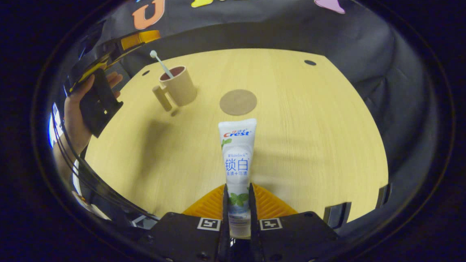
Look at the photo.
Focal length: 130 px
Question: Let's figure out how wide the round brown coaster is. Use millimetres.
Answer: The round brown coaster is approximately 85 mm in width.

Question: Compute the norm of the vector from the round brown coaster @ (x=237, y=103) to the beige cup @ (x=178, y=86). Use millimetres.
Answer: The distance of the round brown coaster @ (x=237, y=103) from the beige cup @ (x=178, y=86) is about 147 mm.

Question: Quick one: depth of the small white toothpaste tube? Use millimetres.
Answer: In this image, the depth of the small white toothpaste tube is roughly 143 mm.

